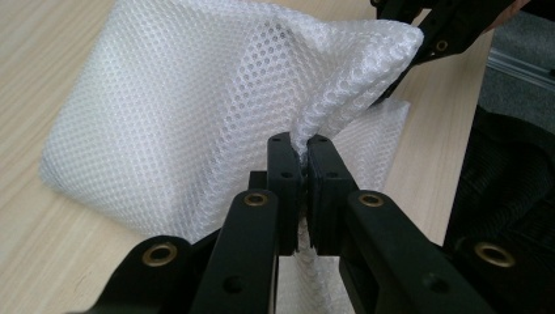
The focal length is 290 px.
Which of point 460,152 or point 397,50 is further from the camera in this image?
point 460,152

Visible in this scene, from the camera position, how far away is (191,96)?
14.4 centimetres

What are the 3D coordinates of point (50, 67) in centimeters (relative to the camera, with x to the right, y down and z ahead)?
(-17.4, -6.9, 21.6)

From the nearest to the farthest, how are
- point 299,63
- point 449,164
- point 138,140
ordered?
point 299,63 → point 138,140 → point 449,164

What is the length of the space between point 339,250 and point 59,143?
166 millimetres

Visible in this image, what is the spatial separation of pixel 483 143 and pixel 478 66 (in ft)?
0.207

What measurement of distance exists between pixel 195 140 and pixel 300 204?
72 mm

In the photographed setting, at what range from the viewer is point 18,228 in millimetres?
168

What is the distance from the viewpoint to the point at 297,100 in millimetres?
125

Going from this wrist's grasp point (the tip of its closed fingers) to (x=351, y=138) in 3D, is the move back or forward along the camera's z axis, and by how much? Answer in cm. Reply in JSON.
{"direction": "forward", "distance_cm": 7.8}

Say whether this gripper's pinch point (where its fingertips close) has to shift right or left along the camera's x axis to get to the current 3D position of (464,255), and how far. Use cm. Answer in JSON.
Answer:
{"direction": "right", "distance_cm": 2.9}

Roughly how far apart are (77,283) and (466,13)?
247 mm

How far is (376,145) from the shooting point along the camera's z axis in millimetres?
193

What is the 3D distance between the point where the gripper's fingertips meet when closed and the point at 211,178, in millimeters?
48

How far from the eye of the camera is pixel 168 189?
145mm

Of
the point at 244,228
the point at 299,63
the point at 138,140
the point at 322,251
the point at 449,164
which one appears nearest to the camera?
the point at 244,228

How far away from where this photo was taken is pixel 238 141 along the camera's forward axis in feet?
0.431

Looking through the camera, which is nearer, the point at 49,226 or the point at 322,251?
the point at 322,251

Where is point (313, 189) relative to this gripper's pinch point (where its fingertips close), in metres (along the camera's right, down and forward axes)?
(0.001, 0.008, -0.025)

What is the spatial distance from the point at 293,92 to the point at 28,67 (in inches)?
8.70

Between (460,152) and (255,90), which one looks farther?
(460,152)

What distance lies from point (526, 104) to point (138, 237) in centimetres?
123.4

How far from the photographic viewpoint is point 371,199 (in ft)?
0.249

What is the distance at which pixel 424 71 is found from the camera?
0.224 metres

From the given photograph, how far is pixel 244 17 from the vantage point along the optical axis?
0.429 feet

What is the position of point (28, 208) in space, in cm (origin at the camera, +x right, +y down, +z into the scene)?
(-15.3, 3.1, 17.2)

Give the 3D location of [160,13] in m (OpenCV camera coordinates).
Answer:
(-0.062, -0.076, 0.149)
